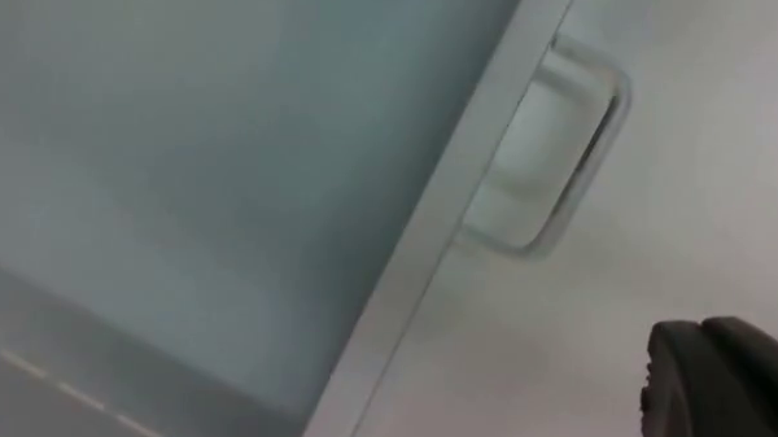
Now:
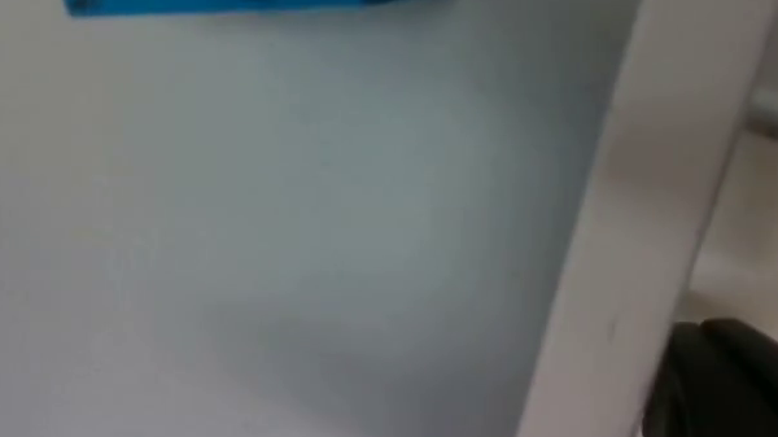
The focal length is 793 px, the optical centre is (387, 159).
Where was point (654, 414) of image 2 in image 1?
on the gripper
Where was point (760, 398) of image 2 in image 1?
on the gripper
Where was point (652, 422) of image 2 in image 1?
on the gripper
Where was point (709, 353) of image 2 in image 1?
on the gripper
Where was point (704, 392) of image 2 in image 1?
on the gripper
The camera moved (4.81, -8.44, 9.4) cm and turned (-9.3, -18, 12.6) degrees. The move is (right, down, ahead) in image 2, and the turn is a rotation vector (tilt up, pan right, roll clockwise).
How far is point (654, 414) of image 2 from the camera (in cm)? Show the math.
In image 1: it moves with the camera, so can't triangulate
Estimated depth ~ 11.5 cm
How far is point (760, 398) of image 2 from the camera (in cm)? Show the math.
In image 1: it moves with the camera, so can't triangulate
Estimated depth ~ 9.3 cm
